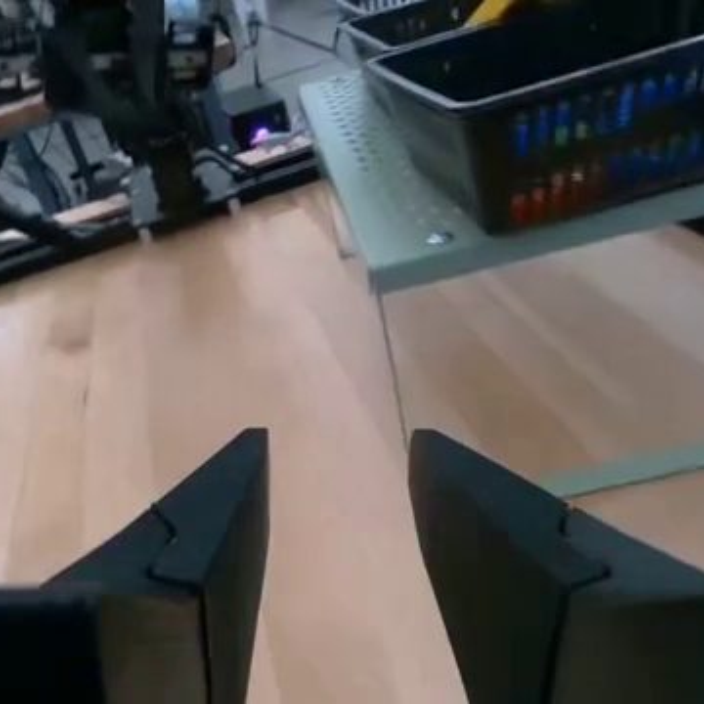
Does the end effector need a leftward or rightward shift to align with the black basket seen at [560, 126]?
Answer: Right, no doubt.
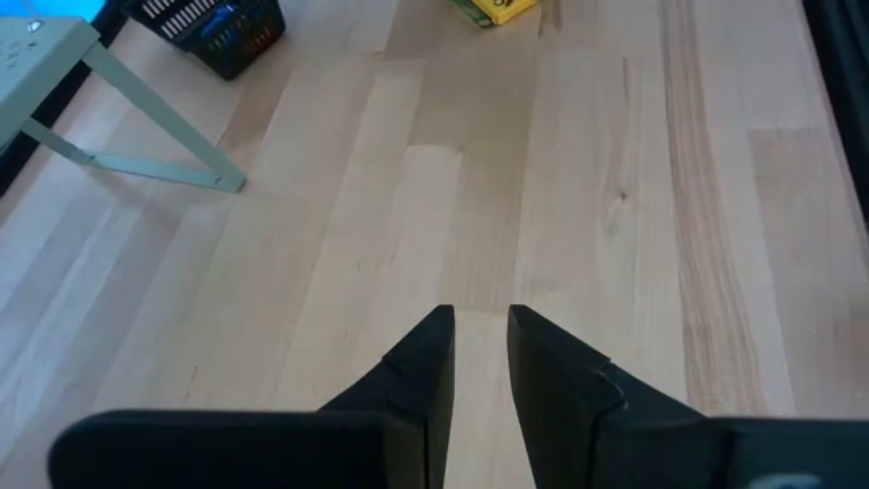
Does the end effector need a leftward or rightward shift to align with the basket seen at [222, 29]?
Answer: Left, no doubt.
